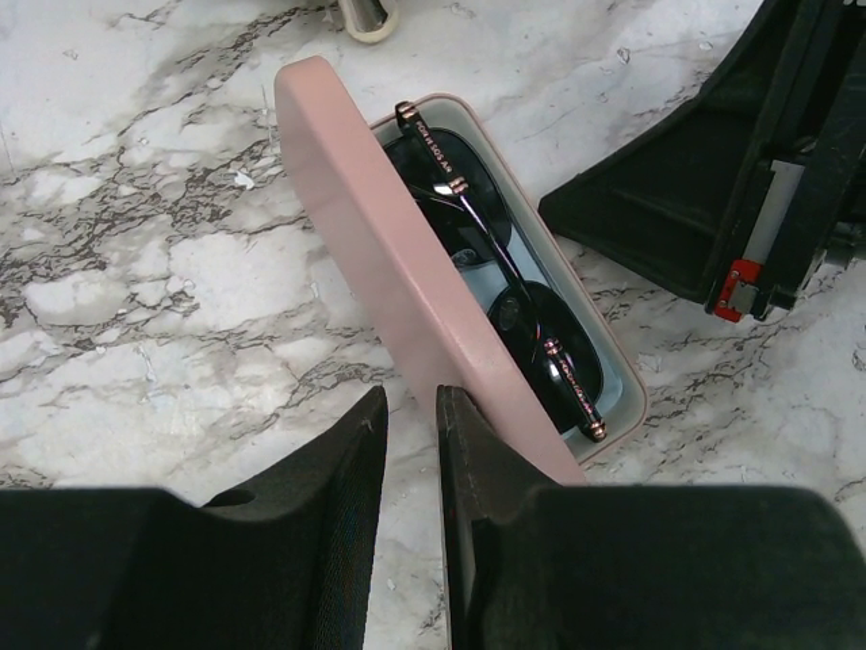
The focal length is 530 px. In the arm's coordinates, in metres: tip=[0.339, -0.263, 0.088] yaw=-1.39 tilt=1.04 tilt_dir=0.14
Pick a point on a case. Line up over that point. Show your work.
Case: pixel (425, 308)
Going straight down, the gripper lands at: (406, 405)
Offset right in the picture ≈ 0.003 m
Offset up in the picture ≈ 0.024 m
Picture right, in the arm's axes = (cos(yaw), sin(yaw)) = (cos(-1.39), sin(-1.39)) = (0.180, -0.984)
Picture up, in the arm's axes = (-sin(yaw), cos(yaw)) = (0.984, 0.180)
Move = offset right * picture right + offset up * picture up = 0.003 * (0.180, -0.984) + 0.024 * (0.984, 0.180) = (0.024, 0.001) m
Goal = tip + move = (0.339, -0.263) + (0.024, 0.001) = (0.363, -0.262) m
Distance to move = sqrt(0.024^2 + 0.001^2) = 0.024 m
Lined up before moving (within 0.02 m)? 0.024 >= 0.02, so no
